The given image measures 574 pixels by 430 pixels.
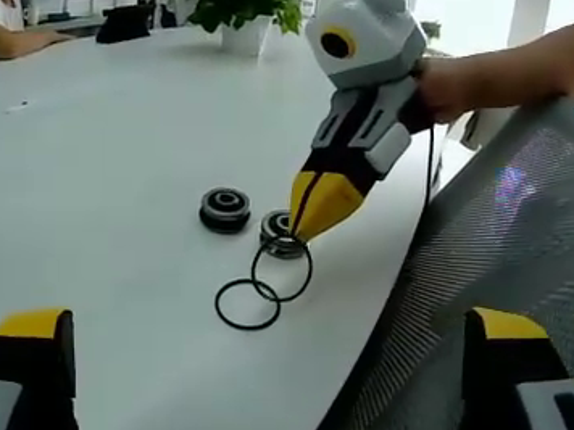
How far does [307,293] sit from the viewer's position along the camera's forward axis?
246mm

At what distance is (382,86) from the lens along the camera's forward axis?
22.9 cm

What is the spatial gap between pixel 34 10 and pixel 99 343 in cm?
244.6

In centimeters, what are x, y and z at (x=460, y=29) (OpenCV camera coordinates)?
(284.5, -286.7, 437.7)

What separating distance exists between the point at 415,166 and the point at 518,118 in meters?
0.174

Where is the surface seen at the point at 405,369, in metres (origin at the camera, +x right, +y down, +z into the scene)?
(0.077, 0.105, 0.200)

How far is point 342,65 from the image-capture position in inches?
9.08

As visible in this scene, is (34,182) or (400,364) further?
(34,182)

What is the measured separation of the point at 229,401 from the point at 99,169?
0.893 feet

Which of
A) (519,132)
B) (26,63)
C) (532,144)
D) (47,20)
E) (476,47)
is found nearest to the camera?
(532,144)

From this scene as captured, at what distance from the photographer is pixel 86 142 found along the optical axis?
1.187 ft

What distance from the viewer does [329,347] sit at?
0.211 meters

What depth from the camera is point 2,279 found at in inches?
7.31

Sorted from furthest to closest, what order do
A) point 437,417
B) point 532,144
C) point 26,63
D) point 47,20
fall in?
point 47,20, point 26,63, point 532,144, point 437,417

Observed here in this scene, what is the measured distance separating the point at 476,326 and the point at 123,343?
0.188 m

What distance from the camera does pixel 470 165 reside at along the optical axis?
343 mm

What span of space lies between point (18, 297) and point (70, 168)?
0.588 ft

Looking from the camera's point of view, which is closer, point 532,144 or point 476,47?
point 532,144

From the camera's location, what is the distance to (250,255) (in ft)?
0.884

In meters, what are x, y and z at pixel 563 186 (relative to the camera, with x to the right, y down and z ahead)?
(0.194, -0.011, 0.181)

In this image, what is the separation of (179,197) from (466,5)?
585.2cm

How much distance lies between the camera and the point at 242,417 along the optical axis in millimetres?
163

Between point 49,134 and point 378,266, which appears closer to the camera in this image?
point 378,266
